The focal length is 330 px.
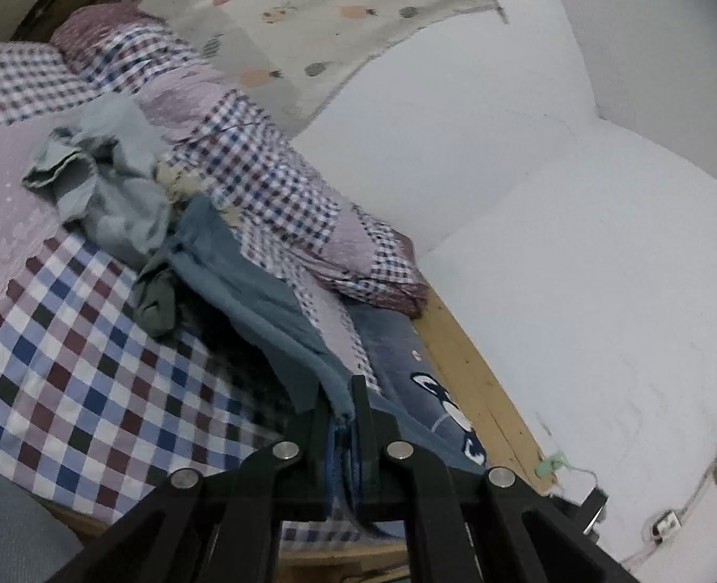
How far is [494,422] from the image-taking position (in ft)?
3.823

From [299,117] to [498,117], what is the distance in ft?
3.747

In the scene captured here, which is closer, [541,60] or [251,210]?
[251,210]

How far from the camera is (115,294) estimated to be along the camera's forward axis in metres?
0.347

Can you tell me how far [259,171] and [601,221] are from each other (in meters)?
1.704

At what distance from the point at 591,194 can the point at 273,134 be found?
1.747m

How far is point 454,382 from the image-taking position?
1.371 meters

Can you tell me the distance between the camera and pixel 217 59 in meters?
1.057

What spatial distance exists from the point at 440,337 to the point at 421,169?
897 millimetres

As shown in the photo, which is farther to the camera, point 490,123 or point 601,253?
point 490,123

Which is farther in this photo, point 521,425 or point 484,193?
point 484,193

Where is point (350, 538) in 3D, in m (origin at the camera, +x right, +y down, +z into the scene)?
(-0.008, 0.476, 0.502)

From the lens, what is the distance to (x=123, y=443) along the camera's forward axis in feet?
0.858

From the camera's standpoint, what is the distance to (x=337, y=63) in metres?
1.238

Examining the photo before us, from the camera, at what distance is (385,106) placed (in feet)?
4.670

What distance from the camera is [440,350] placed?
1.511 metres

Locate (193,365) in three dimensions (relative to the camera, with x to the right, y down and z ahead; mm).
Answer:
(-237, 106, 422)

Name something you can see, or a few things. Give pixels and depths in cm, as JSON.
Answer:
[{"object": "bed", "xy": [79, 358], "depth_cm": 25.4}]
